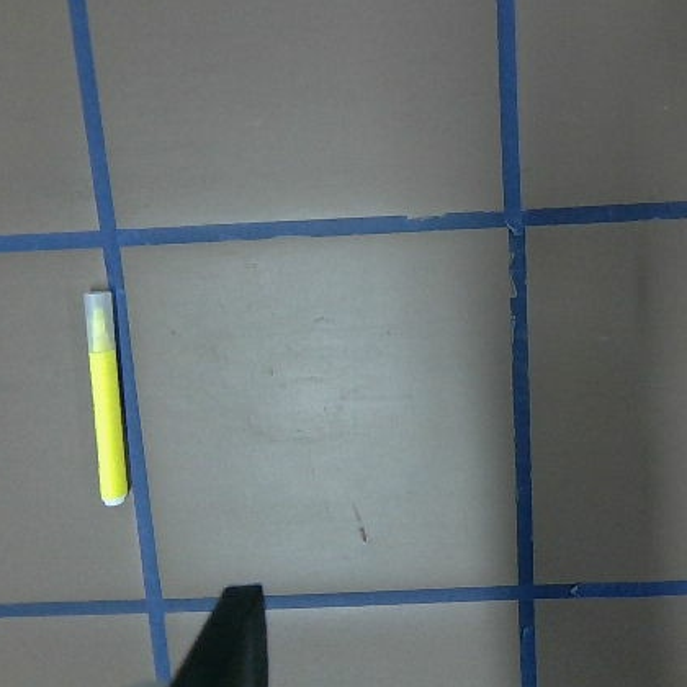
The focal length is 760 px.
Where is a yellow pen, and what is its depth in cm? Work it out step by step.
Position in the image: (98, 300)
Endpoints: (97, 291), (115, 503)
Size in the image = sqrt((115 - 97)^2 + (503 - 291)^2) = 213 px
Physical size ≈ 13.2 cm
Depth = focal length * physical size / size in the image = 760 * 13.2 / 213 = 47.1 cm
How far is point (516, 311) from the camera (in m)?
0.457
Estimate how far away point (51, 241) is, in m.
0.454
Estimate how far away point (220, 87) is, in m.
0.436
